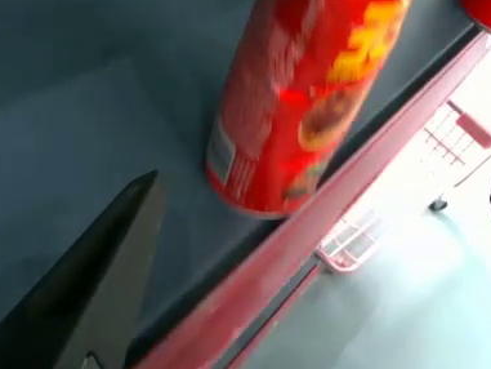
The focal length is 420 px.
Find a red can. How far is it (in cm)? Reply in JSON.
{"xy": [318, 38], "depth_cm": 14.6}
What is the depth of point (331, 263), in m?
1.247
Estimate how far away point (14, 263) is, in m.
0.178
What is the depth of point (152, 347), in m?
0.178
